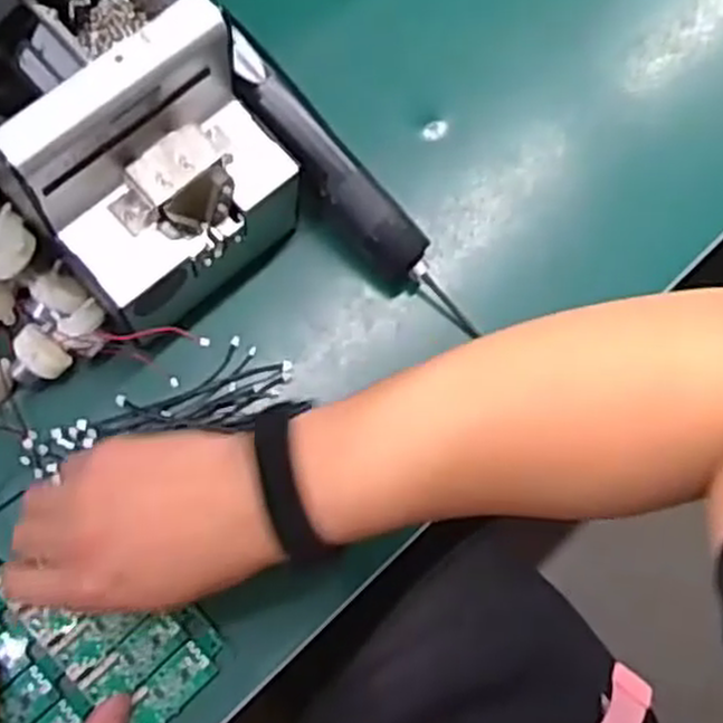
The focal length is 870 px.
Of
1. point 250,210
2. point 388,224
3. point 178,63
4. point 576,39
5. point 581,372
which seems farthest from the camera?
point 576,39

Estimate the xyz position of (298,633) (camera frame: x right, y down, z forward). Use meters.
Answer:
(-0.035, 0.153, 0.488)

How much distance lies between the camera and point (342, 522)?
37.2 centimetres

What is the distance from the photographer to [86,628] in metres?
0.47

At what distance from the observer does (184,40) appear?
41.4cm

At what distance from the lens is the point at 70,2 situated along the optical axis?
458 mm

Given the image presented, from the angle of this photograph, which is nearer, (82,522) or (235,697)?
(82,522)

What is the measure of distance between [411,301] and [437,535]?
0.578 ft

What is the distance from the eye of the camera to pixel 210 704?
0.47 m

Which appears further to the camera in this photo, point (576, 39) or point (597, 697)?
point (576, 39)

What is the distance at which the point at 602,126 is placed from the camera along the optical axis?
26.49 inches

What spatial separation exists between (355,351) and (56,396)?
181 mm

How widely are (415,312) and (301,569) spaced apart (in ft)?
0.56

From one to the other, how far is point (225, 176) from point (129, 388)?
0.465ft

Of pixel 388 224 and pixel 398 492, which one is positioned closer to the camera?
pixel 398 492

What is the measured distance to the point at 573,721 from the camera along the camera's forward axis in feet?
1.83

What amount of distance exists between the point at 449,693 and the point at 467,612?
0.05 m

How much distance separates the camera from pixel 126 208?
454mm

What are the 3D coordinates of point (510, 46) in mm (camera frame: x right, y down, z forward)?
(109, -231, 657)

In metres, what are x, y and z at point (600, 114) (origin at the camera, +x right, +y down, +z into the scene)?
(0.178, -0.184, 0.668)

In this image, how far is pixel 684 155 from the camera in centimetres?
70.3

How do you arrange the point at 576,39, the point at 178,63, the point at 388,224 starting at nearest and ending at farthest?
the point at 178,63, the point at 388,224, the point at 576,39

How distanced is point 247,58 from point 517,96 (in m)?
0.24
